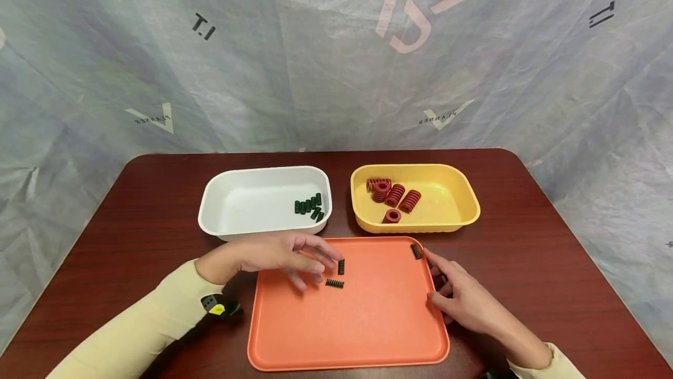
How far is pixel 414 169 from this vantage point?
1.886 feet

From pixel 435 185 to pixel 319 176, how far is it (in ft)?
0.873

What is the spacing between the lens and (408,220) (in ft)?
1.671

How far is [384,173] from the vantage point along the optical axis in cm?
56.3

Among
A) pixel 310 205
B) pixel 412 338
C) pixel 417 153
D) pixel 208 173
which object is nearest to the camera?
pixel 412 338

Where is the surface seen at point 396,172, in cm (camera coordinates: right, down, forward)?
(13.9, -4.2, 57.2)

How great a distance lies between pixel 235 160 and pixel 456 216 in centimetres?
54.1

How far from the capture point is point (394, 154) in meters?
0.678

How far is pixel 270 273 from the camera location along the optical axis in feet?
1.455

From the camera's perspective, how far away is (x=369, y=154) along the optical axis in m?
0.676

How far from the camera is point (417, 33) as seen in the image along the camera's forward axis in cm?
37.2

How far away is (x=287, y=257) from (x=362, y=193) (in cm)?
27.1

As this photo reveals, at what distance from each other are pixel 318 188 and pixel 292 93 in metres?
0.221

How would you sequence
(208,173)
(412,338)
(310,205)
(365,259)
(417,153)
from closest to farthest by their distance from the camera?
1. (412,338)
2. (365,259)
3. (310,205)
4. (208,173)
5. (417,153)

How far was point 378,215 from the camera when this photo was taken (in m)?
0.533

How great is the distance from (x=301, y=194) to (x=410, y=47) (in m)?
0.358

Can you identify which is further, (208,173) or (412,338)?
(208,173)

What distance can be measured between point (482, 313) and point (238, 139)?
0.587 metres

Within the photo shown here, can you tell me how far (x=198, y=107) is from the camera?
496 millimetres

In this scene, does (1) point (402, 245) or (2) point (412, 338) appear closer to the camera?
(2) point (412, 338)

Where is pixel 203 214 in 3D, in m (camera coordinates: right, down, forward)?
(-0.243, 0.052, 0.458)

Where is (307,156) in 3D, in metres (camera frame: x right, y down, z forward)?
(-0.075, -0.096, 0.656)

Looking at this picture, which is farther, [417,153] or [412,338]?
[417,153]
